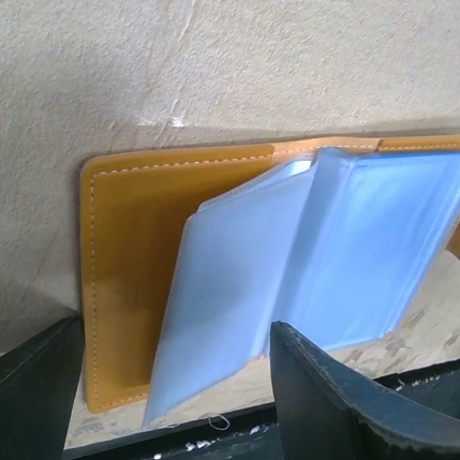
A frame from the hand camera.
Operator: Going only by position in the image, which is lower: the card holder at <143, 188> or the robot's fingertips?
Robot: the robot's fingertips
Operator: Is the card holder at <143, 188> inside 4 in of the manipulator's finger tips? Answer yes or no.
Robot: yes
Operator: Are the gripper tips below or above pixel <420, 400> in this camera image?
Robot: above
